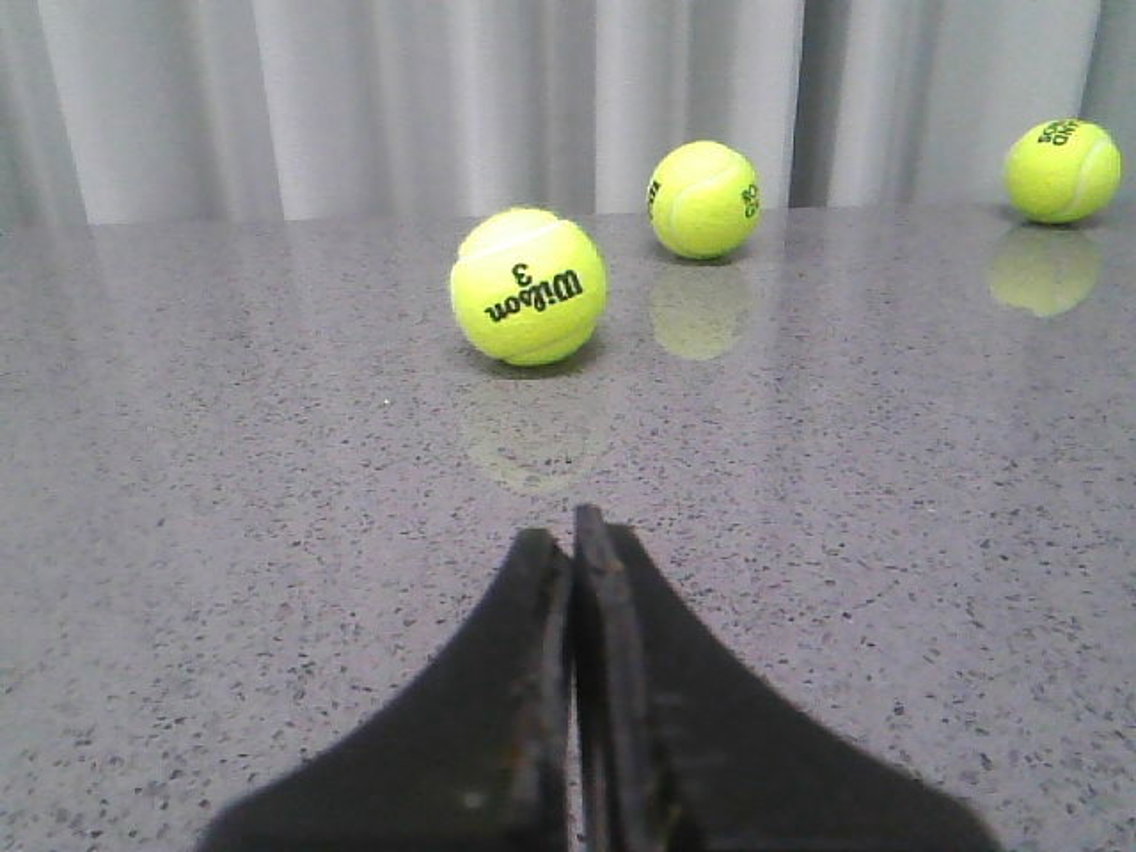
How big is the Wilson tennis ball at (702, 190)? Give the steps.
Real size ≈ 6.9 cm
Endpoints: (702, 141), (702, 258)
Size in the image = 258 − 141 = 117 px
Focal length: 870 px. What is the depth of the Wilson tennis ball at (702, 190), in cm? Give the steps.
Distance from the camera = focal length × real size / size in the image = 870 × 6.9 / 117 = 51.3 cm
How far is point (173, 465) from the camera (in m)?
0.322
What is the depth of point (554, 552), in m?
0.113
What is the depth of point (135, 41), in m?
0.611
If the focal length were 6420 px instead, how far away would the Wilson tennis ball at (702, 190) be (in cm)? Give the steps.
Distance from the camera = focal length × real size / size in the image = 6420 × 6.9 / 117 = 378.6 cm
